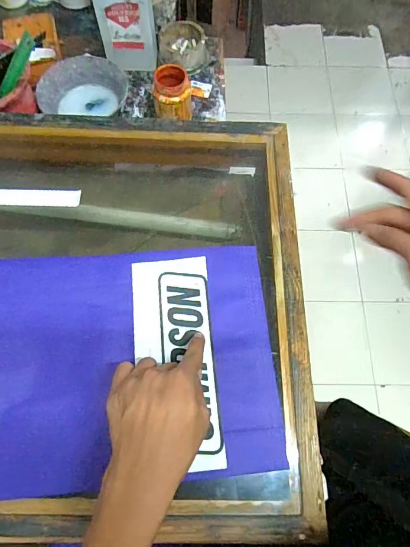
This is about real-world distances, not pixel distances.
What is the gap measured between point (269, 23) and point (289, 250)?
190.0cm

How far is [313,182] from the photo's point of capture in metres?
1.238

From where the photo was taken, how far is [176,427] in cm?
29.8

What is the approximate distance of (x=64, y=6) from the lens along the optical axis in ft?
2.613

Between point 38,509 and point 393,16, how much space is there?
231.7cm

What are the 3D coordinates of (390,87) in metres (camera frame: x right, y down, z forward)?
(0.863, -0.866, 1.724)

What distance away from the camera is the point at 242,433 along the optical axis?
1.219 feet

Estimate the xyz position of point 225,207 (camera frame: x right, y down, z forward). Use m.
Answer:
(0.033, -0.107, 0.593)

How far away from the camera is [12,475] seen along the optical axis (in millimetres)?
362

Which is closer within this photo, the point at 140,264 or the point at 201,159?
the point at 140,264

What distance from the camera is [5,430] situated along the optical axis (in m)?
0.373

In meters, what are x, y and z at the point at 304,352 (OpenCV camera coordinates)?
(0.111, 0.088, 0.412)

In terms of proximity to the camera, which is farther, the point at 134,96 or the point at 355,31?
the point at 355,31

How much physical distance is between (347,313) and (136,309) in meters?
1.129

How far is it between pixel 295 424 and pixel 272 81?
177.5 cm

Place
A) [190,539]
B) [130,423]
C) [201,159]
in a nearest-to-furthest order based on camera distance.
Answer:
[130,423] → [190,539] → [201,159]

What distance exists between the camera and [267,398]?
15.33 inches

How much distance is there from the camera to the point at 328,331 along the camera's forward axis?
4.563ft

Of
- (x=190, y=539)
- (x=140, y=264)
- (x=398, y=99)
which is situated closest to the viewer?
(x=190, y=539)

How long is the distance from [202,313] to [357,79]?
5.990 feet

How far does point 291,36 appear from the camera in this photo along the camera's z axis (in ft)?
6.034

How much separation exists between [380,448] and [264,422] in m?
0.260

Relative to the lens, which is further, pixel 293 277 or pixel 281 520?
pixel 293 277
